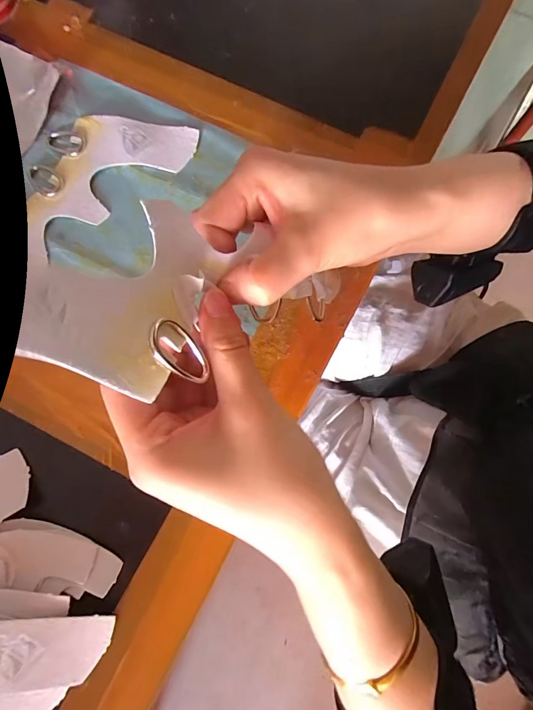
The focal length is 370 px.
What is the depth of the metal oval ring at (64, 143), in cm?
28.1
